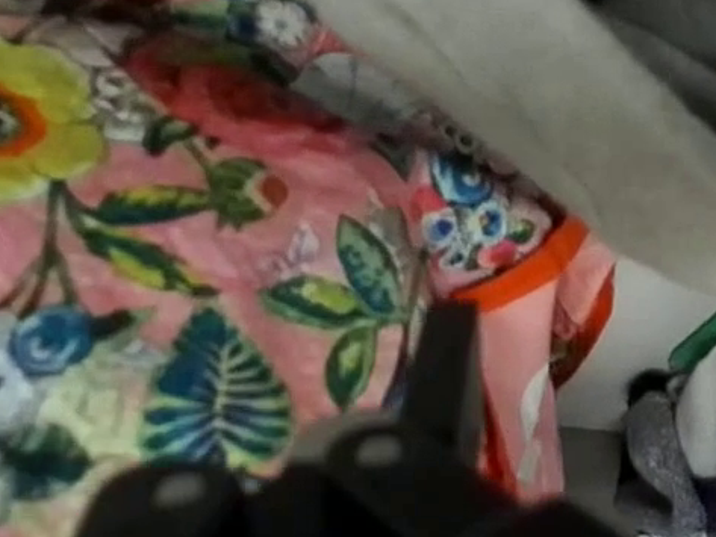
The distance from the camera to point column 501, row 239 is 0.253 m.
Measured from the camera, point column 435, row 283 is 0.245 m away.
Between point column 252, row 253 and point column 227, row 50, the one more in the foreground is point column 252, row 253.
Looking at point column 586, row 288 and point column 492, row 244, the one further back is point column 586, row 288.
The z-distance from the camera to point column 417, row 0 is 0.211 m.
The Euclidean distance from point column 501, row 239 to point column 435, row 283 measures 0.020 m.
